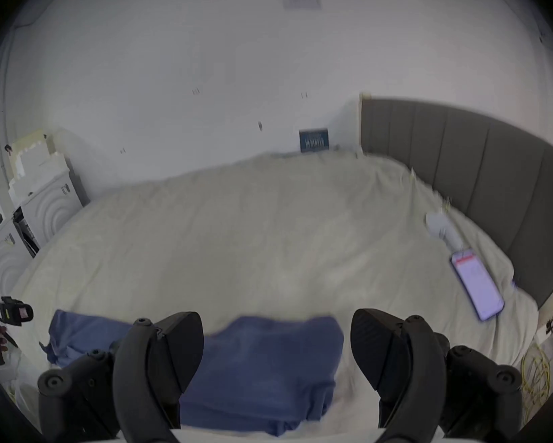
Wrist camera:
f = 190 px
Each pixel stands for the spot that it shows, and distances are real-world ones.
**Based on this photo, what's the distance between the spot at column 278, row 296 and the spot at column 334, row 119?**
107.8 centimetres

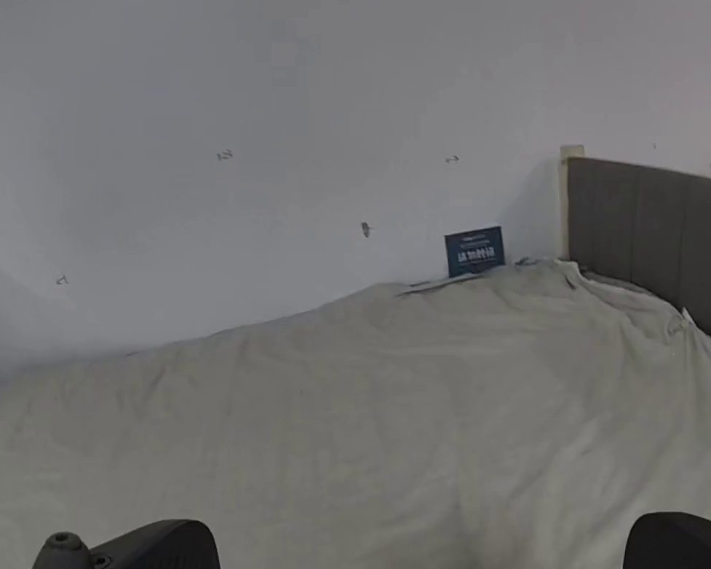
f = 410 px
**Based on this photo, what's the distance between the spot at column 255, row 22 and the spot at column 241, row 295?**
76.4 centimetres

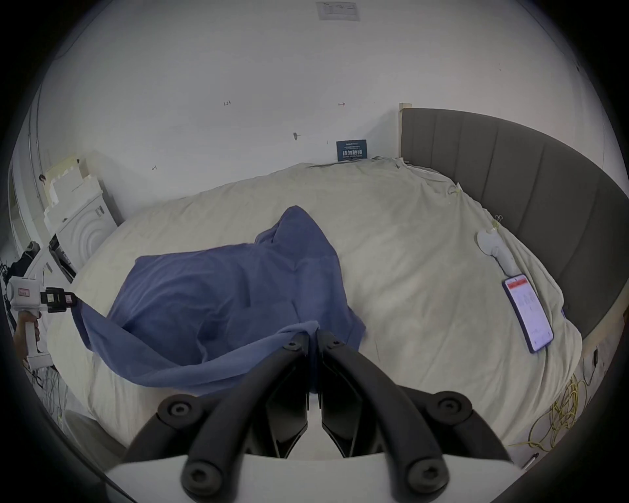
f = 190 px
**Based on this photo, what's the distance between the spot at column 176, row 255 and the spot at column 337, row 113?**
100.2 centimetres

